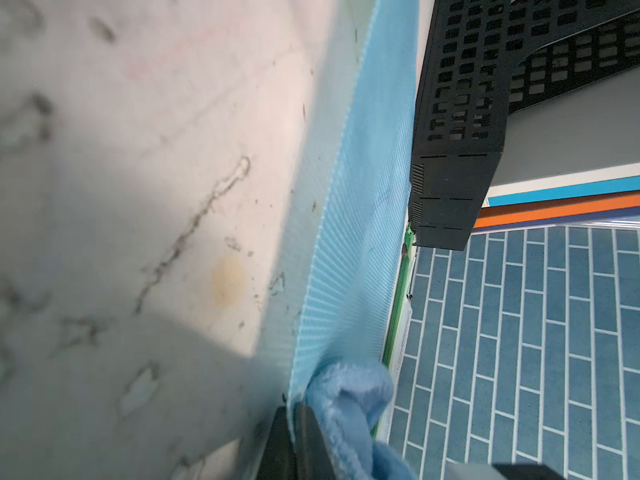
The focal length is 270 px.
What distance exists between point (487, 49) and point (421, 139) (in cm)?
12.0

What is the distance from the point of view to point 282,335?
0.091 metres

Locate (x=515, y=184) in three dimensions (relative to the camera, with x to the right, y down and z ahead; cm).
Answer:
(23.3, -6.1, 35.8)

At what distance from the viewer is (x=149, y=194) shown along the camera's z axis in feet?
0.143

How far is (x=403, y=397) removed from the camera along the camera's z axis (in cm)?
69.6

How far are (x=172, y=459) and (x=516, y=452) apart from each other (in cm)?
80.2

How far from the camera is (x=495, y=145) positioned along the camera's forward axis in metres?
0.293

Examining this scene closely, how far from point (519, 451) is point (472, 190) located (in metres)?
0.588

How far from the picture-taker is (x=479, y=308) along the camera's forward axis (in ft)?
2.355

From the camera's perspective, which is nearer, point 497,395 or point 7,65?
point 7,65

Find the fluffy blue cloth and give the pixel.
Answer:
(349,399)

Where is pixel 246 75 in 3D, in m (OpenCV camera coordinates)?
(-0.017, -0.035, 0.062)

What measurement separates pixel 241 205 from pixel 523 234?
34.22 inches

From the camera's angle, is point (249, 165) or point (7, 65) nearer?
point (7, 65)

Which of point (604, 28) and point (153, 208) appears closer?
point (153, 208)

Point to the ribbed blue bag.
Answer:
[357,208]

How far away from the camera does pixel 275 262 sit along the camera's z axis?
0.266ft

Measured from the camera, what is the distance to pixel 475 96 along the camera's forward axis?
31.8cm

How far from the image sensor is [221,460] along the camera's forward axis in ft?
0.220
